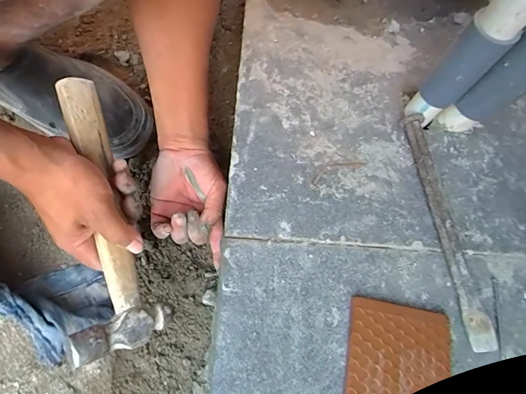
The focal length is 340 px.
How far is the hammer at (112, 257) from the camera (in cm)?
31.2
